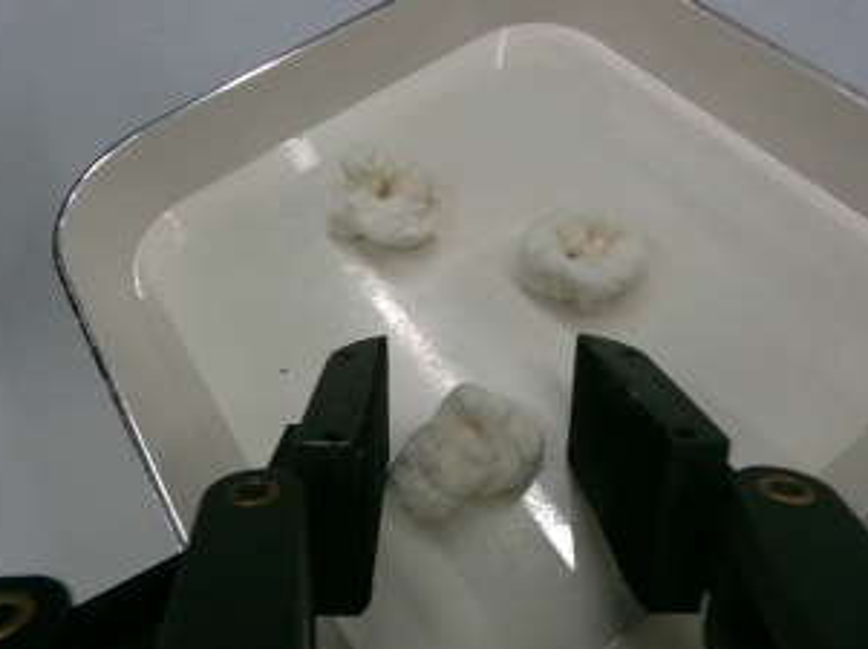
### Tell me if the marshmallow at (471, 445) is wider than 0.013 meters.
yes

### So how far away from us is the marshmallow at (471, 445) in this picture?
Looks like 106 millimeters.

